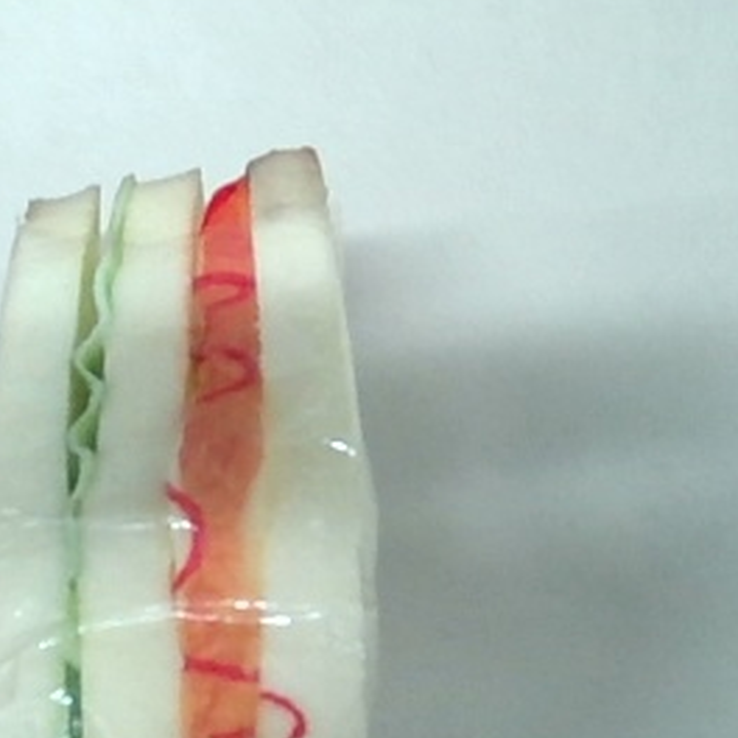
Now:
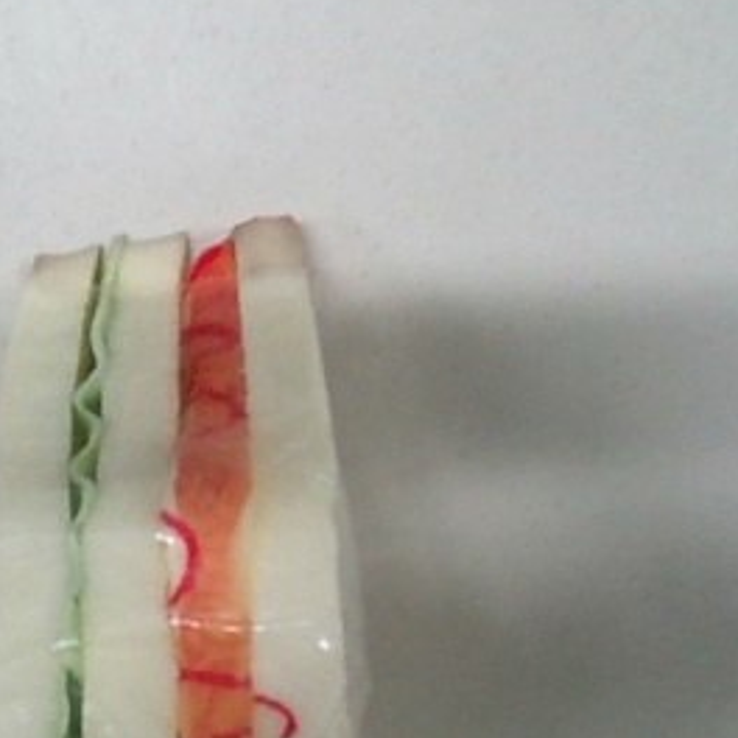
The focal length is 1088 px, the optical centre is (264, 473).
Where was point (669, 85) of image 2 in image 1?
[557, 70]
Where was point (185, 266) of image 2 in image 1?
[197, 208]
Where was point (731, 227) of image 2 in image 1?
[608, 178]
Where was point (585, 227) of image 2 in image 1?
[497, 179]
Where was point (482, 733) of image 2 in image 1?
[429, 580]
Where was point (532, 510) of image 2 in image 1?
[463, 399]
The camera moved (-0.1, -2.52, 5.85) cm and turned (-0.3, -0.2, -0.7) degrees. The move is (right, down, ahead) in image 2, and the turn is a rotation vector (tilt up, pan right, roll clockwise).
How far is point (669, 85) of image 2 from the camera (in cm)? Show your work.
In image 1: (557, 70)
Lens distortion: small
Corrected for the turn = (557, 70) rotated by (0.3, 0.2, 0.7) degrees = (567, 67)
Disparity in x = 567 − 669 = -102 px
Pixels from centre = 567 − 264 = 303 px
Depth = (focal length × move right − pixels from centre × move ahead) / disparity = (1088 × (-0.1) − 303 × 5.85) / (-102) = (-108.8 − 1772.55) / (-102) = -1881.35 / (-102) = 18.4 cm
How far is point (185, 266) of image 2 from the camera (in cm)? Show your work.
In image 1: (197, 208)
Lens distortion: small
Corrected for the turn = (197, 208) rotated by (0.3, 0.2, 0.7) degrees = (204, 201)
Disparity in y = 201 − 266 = -65 px
Pixels from centre = 201 − 473 = -272 px
Depth = (focal length × move down − pixels from centre × move ahead) / disparity = (1088 × (-2.52) − (-272) × 5.85) / (-65) = (-2741.76 − (-1591.2)) / (-65) = -1150.56 / (-65) = 17.7 cm
